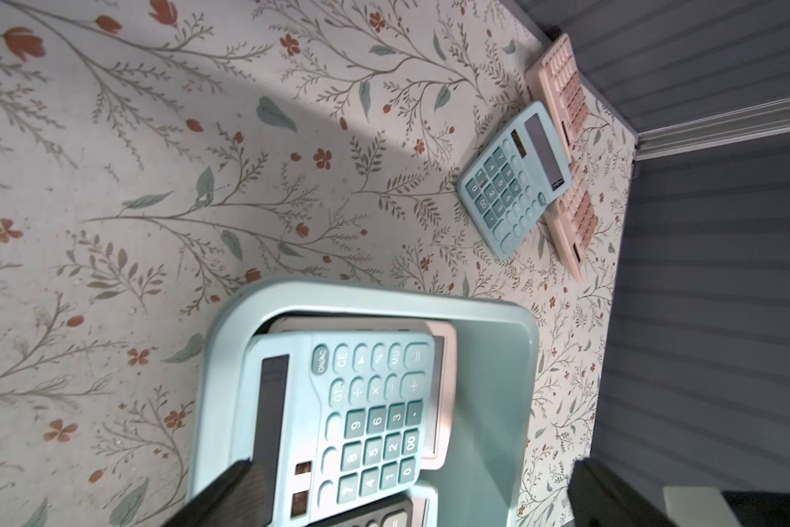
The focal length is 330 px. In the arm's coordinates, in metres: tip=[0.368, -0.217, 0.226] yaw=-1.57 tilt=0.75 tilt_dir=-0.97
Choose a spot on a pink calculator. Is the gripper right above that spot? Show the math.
Pink calculator: pixel (445, 402)
Spot straight below the gripper: (286, 369)
Error right in the picture ≈ 0.126 m
Error up in the picture ≈ -0.050 m
Picture right, in the arm's axes = (cos(yaw), sin(yaw)) = (cos(-1.57), sin(-1.57)) = (0.001, -1.000)
Picture up, in the arm's axes = (-sin(yaw), cos(yaw)) = (1.000, 0.001)
Move = error right * picture right + error up * picture up = 0.126 * (0.001, -1.000) + (-0.050) * (1.000, 0.001) = (-0.050, -0.126) m
Goal = tip + move = (0.368, -0.217) + (-0.050, -0.126) = (0.318, -0.343) m
Distance to move = sqrt((-0.050)^2 + (-0.126)^2) = 0.136 m
Lined up (within 0.02 m)? 0.136 >= 0.02, so no
